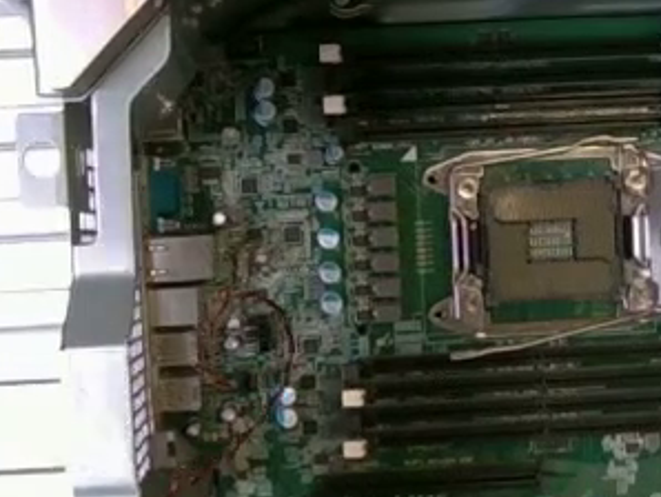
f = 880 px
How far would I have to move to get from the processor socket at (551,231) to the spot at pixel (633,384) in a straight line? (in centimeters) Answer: About 7.1cm.
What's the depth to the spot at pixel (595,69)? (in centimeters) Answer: About 36.4cm.
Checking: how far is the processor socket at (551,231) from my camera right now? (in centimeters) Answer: About 36.4cm.
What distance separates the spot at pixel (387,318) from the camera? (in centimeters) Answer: About 35.6cm.
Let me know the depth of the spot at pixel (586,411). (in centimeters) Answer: About 36.3cm.
